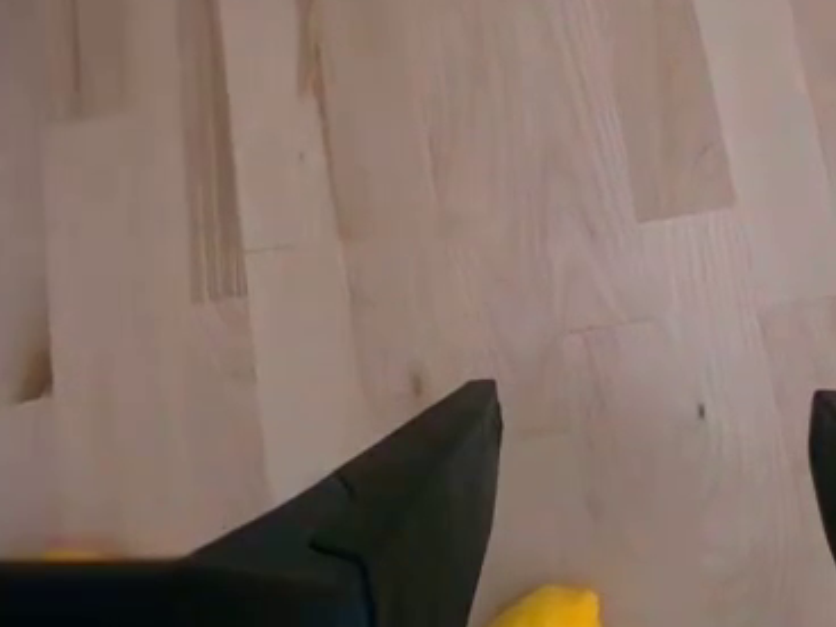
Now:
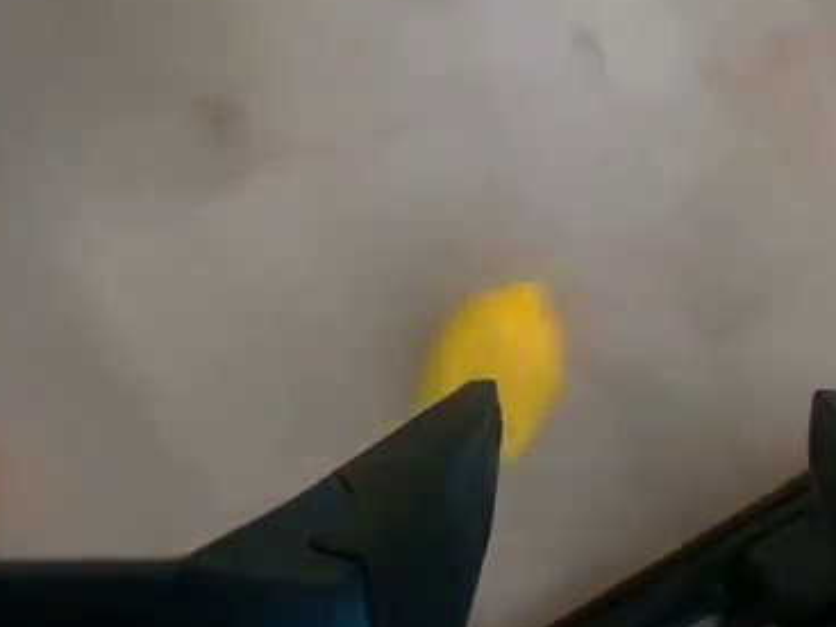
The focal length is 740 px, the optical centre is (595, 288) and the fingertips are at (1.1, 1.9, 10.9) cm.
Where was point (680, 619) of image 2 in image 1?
out of view
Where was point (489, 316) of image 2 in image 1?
[541, 625]
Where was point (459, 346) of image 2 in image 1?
out of view
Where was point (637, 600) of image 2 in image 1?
out of view
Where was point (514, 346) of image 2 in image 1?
out of view
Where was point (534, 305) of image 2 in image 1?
[583, 626]
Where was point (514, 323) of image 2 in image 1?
out of view
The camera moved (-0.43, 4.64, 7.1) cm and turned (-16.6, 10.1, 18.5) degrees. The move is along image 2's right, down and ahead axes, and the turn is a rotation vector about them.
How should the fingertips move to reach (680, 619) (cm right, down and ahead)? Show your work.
In image 1: out of view, so can't triangulate
Estimated depth ≈ 27.9 cm
Right of the camera = (x − centre x) × depth / focal length = (680 − 595) × 27.9 / 740 = 3.2 cm
Down from the camera = (y − centre y) × depth / focal length = (619 − 288) × 27.9 / 740 = 12.5 cm
From the fingertips = (right, down, depth) − fingertips = (3.2, 12.5, 27.9) − (1.1, 1.9, 10.9) = (2.1, 10.6, 17.0) cm
Between the fingers? no
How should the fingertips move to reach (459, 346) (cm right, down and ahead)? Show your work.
In image 1: out of view, so can't triangulate
Estimated depth ≈ 23.5 cm
Right of the camera = (x − centre x) × depth / focal length = (459 − 595) × 23.5 / 740 = -4.3 cm
Down from the camera = (y − centre y) × depth / focal length = (346 − 288) × 23.5 / 740 = 1.8 cm
From the fingertips = (right, down, depth) − fingertips = (-4.3, 1.8, 23.5) − (1.1, 1.9, 10.9) = (-5.4, -0.1, 12.6) cm
Between the fingers? no
